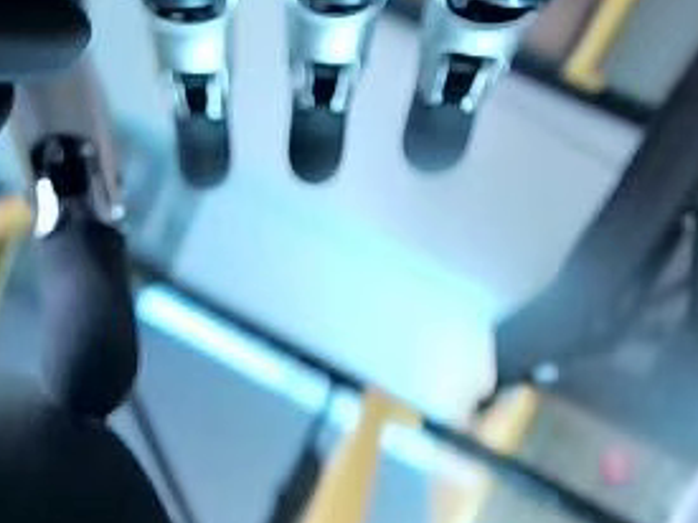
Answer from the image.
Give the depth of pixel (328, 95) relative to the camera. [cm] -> ~17.8 cm.
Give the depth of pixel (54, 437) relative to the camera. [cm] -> ~11.3 cm.
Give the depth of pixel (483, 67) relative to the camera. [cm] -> ~15.0 cm.
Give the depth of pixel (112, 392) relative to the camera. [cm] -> ~12.2 cm.
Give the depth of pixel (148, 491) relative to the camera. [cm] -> ~11.6 cm.
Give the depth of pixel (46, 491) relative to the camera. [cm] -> ~10.6 cm.
